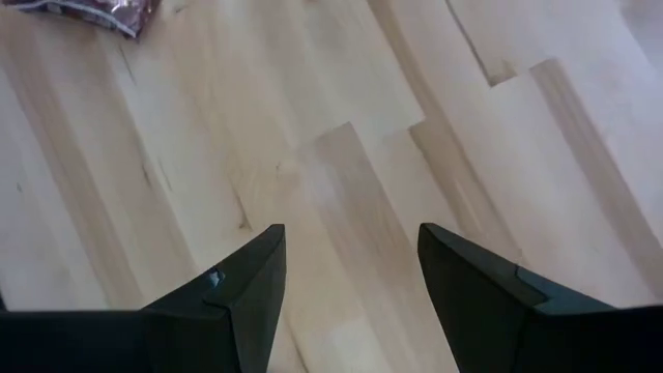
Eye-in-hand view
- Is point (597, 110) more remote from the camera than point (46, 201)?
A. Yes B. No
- B
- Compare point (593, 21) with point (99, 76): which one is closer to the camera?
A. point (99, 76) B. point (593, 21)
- B
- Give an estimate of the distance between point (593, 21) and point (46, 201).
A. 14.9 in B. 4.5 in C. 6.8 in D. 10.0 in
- A
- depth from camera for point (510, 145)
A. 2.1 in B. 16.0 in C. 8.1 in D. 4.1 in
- C
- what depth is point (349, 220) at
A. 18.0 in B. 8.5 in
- B
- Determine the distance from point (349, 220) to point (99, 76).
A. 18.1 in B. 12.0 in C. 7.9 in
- C
